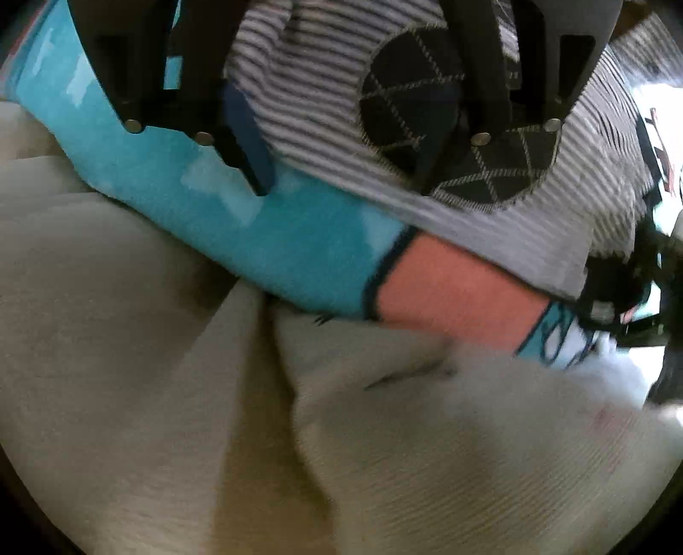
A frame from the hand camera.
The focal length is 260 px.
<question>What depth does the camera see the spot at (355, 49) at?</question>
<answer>Depth: 9.0 cm.</answer>
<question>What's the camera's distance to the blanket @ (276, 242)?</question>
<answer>I'd say 12.1 cm.</answer>
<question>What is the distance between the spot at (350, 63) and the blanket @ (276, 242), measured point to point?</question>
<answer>Straight line: 9.1 cm.</answer>
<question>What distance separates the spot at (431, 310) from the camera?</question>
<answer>Estimated at 13.9 cm.</answer>
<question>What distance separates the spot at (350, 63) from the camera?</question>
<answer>The depth is 9.2 cm.</answer>
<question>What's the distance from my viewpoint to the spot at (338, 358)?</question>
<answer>9.9 cm from the camera.</answer>
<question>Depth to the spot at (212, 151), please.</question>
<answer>Depth: 10.5 cm.</answer>
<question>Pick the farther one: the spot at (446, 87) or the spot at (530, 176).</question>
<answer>Probably the spot at (530, 176).</answer>
